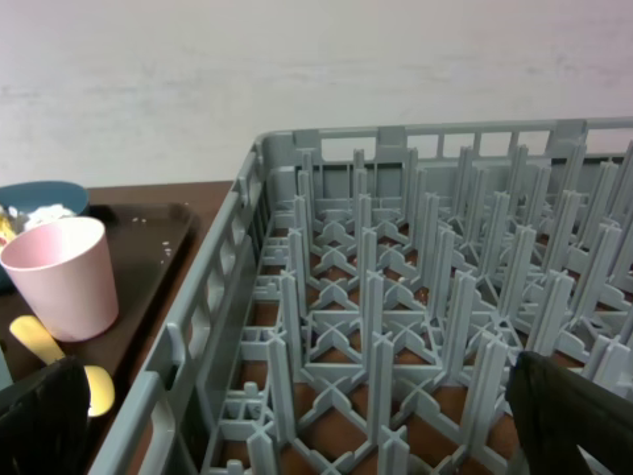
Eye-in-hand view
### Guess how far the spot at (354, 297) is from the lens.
approx. 14.5 inches

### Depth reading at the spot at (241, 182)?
approx. 14.7 inches

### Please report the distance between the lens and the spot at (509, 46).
approx. 21.2 inches

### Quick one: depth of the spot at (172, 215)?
approx. 20.8 inches

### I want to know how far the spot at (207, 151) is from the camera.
approx. 23.7 inches

